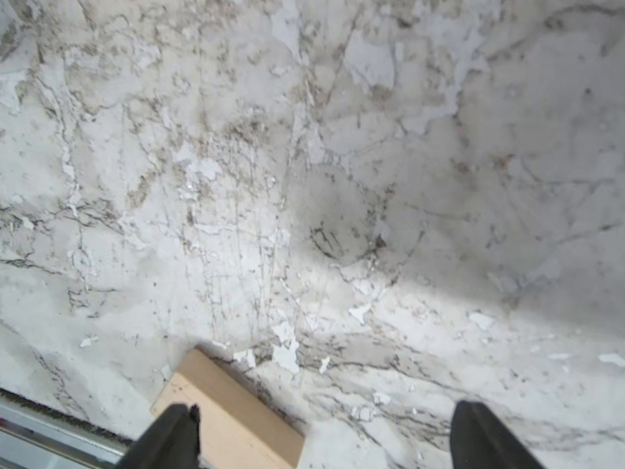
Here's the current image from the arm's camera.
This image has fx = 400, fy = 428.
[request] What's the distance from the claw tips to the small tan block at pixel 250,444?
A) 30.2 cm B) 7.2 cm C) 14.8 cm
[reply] B
